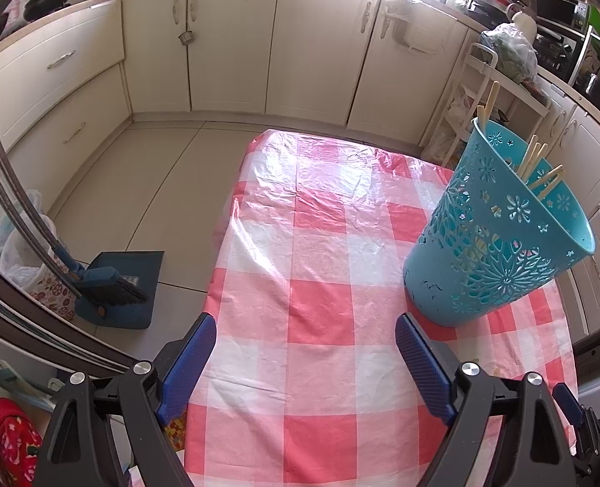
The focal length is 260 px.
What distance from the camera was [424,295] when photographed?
0.666 feet

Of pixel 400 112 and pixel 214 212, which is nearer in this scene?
pixel 214 212

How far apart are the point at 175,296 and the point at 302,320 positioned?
0.542 metres

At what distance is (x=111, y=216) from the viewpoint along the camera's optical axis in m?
0.728

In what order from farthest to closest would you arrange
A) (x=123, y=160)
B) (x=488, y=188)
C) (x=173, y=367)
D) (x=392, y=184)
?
(x=123, y=160), (x=392, y=184), (x=488, y=188), (x=173, y=367)

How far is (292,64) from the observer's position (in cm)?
84.0

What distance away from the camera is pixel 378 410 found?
16.0cm

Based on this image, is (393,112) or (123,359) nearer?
(123,359)

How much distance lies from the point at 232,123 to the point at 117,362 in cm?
110.0

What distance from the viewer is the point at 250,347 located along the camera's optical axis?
0.178 m

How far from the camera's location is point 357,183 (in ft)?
0.993

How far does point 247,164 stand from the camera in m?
0.293

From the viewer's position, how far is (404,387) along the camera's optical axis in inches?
6.80

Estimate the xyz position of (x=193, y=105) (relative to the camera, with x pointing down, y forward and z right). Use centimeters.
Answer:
(-65.9, 101.0, -50.9)

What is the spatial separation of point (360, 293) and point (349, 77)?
972mm

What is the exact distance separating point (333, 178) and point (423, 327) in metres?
0.196

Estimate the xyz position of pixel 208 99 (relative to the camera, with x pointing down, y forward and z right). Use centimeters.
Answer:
(-66.2, 98.7, -42.1)
